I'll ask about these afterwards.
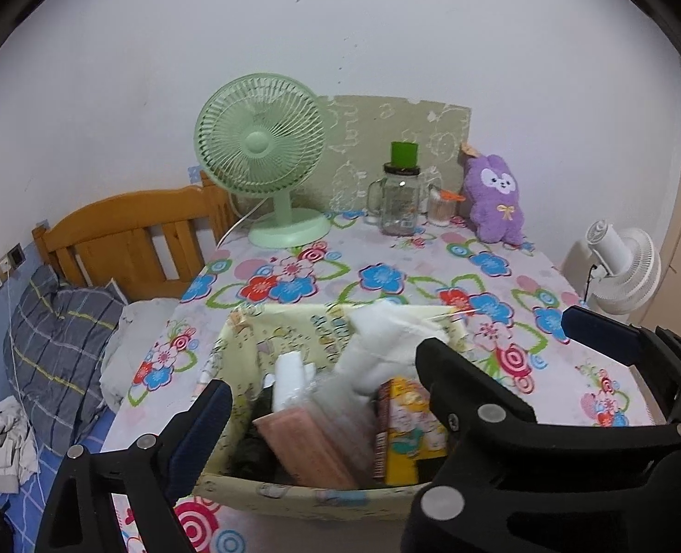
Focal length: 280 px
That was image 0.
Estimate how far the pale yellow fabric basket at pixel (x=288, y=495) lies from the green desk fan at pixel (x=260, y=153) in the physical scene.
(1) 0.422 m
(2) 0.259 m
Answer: 1
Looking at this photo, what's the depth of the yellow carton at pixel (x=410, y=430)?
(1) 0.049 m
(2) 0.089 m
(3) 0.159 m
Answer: 3
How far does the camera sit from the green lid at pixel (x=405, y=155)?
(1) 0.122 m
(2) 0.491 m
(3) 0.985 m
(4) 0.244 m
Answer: 2
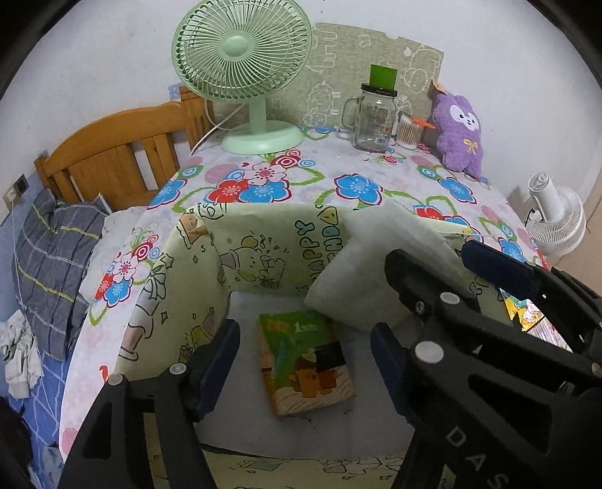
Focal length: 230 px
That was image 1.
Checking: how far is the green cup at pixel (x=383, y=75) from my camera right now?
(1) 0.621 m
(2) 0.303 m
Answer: 2
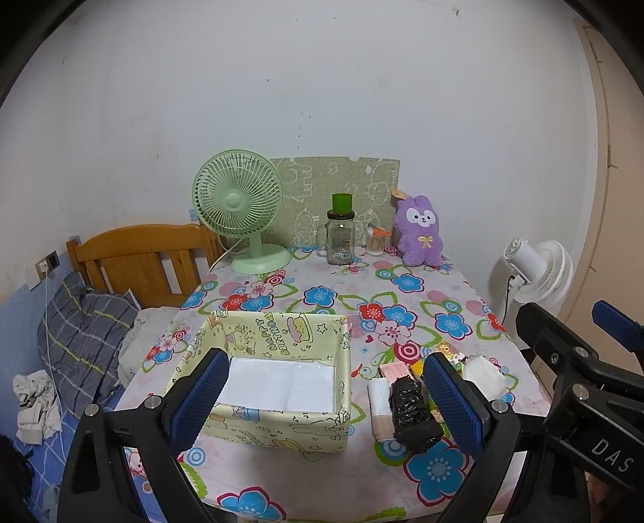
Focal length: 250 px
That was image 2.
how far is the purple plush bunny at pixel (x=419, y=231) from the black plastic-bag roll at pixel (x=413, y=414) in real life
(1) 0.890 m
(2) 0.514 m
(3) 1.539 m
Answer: 2
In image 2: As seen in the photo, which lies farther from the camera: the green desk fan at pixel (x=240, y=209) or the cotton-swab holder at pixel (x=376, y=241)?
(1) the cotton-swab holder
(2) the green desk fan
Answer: 1
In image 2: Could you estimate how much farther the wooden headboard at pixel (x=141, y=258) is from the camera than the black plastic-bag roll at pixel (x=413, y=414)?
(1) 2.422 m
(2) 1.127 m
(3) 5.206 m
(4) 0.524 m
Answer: 4
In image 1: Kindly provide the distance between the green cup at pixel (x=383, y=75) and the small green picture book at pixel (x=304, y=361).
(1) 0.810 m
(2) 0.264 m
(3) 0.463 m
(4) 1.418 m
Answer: 3
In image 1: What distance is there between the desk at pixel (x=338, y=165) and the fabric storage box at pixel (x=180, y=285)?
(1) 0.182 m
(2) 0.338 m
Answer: 2
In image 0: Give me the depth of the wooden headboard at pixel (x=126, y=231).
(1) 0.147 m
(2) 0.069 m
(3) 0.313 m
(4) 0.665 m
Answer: 4
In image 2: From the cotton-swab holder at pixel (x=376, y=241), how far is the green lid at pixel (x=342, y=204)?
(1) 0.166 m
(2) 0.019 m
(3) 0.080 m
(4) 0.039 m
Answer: 1
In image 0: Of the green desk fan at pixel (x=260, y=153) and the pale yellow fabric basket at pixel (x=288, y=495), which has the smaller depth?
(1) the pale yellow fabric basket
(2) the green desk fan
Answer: 1
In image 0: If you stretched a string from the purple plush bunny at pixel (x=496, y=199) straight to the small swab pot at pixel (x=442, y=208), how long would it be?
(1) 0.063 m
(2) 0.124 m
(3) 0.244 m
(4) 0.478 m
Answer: 2
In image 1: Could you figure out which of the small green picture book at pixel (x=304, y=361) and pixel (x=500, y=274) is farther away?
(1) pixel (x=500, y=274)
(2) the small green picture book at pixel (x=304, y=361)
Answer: 2
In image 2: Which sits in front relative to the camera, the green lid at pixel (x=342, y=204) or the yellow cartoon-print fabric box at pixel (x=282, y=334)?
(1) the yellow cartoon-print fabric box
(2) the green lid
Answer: 1
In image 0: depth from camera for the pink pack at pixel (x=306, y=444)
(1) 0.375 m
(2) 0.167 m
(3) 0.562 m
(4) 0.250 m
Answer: 2
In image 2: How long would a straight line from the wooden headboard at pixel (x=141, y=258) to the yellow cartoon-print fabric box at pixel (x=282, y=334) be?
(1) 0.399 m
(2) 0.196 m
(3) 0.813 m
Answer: 3
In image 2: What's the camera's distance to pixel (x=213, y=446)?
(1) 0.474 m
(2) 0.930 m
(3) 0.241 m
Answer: 3
